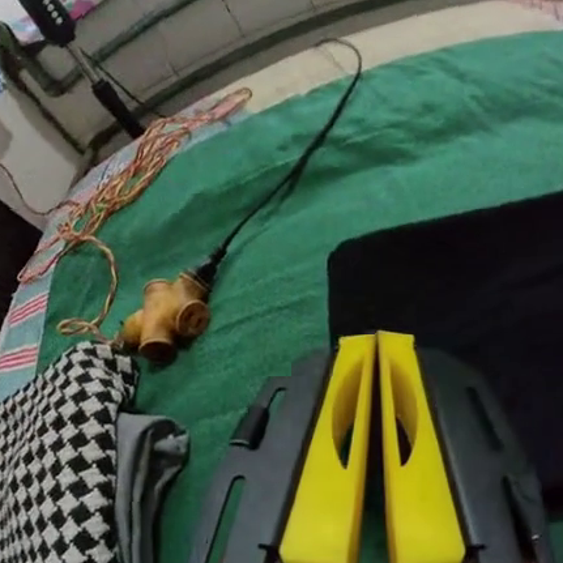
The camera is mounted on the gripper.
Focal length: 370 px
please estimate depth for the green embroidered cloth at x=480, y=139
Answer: 13.6 in.
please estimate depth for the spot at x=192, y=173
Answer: 19.9 in.
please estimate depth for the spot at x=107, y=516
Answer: 8.9 in.
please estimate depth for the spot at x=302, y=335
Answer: 12.0 in.
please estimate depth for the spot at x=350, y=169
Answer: 15.7 in.
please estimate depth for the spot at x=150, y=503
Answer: 10.5 in.
